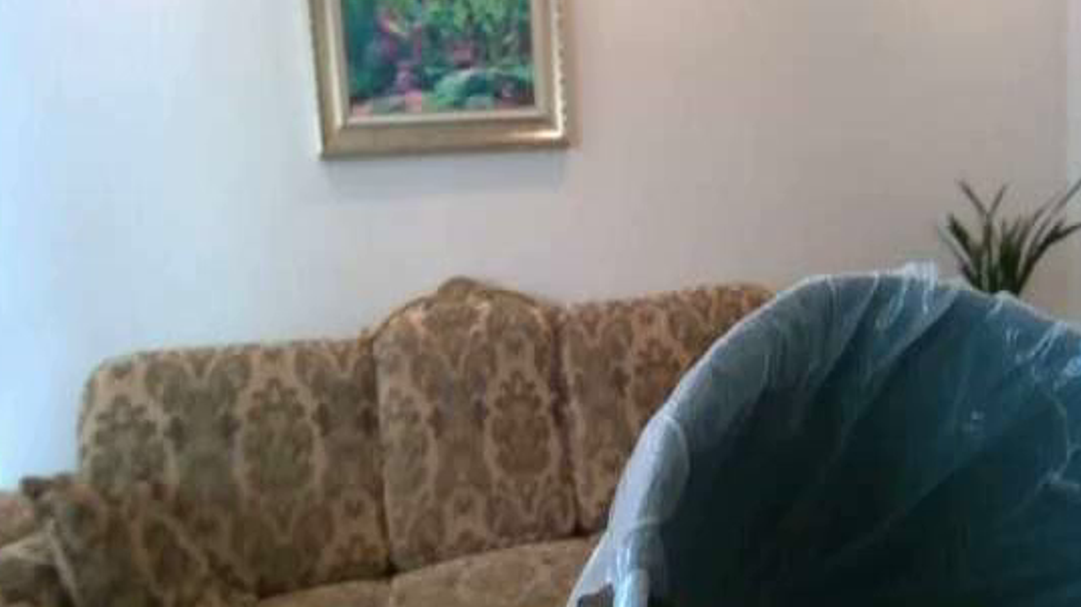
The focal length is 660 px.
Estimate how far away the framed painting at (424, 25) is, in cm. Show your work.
True size: about 79.2 cm
Opposite edges: (313, 31), (563, 18)
Size in pixels = sqrt((563 - 313)^2 + (31 - 18)^2) = 250 px
Depth = focal length * true size / size in pixels = 660 * 79.2 / 250 = 209.1 cm
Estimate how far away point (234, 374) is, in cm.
178.3
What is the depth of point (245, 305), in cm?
203.9
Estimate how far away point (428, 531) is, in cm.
185.1
